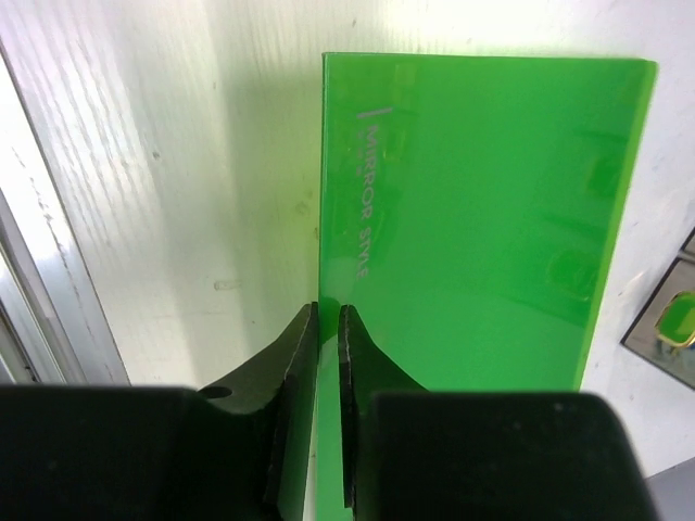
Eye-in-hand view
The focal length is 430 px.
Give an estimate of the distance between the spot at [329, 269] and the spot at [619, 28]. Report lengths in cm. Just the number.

20.7

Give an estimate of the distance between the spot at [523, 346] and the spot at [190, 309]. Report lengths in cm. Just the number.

19.8

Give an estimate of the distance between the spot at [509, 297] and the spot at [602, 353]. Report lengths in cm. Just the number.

13.9

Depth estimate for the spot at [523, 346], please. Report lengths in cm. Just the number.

26.5

